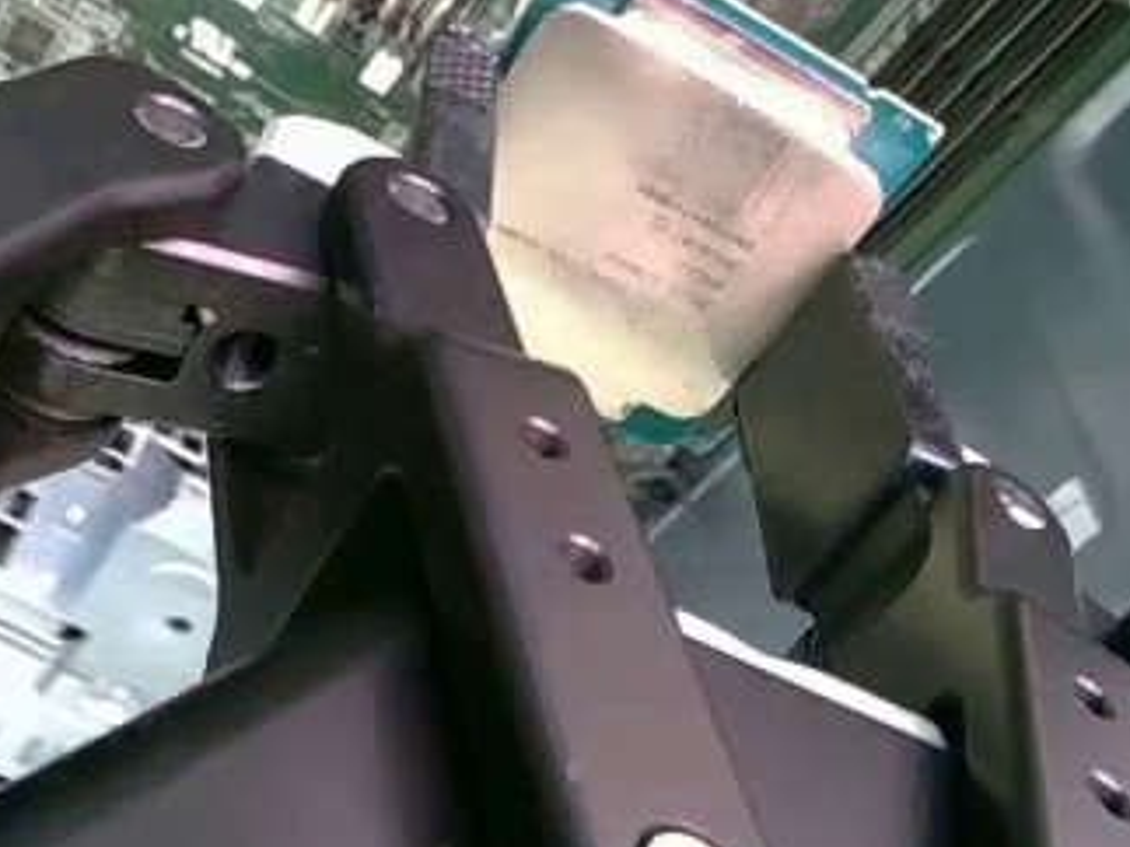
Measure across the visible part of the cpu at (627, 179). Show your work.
Real span ≈ 3.9 cm
Opposite edges: (498, 102), (807, 287)
Span in the image = √((807 − 498)² + (287 − 102)²) = 360 px
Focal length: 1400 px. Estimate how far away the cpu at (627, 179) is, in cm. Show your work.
Depth = focal length × real span ÷ span in the image = 1400 × 3.9 ÷ 360 = 15.2 cm
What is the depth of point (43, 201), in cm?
8.9
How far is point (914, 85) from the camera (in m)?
0.343
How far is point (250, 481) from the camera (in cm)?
10.8
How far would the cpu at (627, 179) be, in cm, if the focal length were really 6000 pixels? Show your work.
Depth = focal length × real span ÷ span in the image = 6000 × 3.9 ÷ 360 = 65.0 cm
